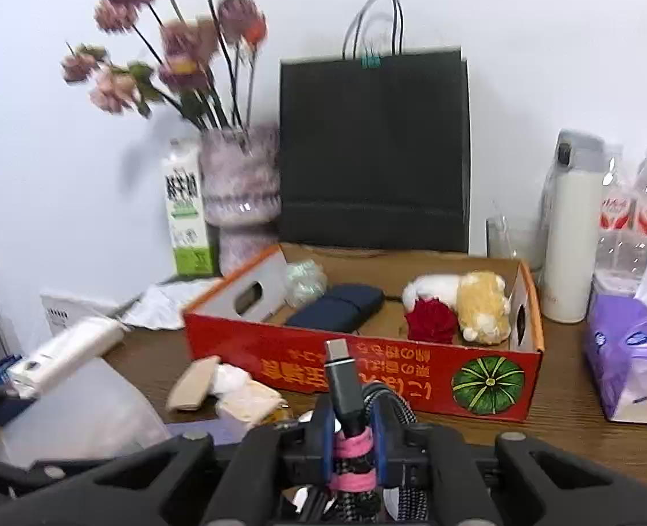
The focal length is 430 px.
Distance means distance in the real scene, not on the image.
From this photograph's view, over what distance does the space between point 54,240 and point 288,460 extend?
122.2cm

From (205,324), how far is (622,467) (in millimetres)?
381

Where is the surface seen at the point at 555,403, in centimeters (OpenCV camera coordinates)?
(20.6, 12.2, 32.4)

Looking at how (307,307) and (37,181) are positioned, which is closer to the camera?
(307,307)

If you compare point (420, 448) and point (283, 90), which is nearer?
point (420, 448)

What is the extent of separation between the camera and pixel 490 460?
80 mm

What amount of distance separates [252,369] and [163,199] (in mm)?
562

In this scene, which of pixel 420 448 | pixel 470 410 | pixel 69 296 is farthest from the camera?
pixel 69 296

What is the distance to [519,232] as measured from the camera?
0.562 m

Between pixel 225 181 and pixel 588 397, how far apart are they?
531 millimetres

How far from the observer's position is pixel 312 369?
35.9cm

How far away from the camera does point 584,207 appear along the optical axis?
0.415m

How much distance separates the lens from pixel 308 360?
0.357m

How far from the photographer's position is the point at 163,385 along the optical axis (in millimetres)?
399

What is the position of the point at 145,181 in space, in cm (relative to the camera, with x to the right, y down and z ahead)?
(-37.1, -17.4, 83.0)

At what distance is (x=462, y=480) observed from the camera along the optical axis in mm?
66

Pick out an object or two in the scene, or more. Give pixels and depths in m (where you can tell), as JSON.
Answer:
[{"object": "container", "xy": [88, 407]}, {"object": "red cardboard box", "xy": [381, 367], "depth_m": 0.333}, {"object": "coiled black cable", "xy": [346, 390]}]

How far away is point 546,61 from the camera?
19.09 inches
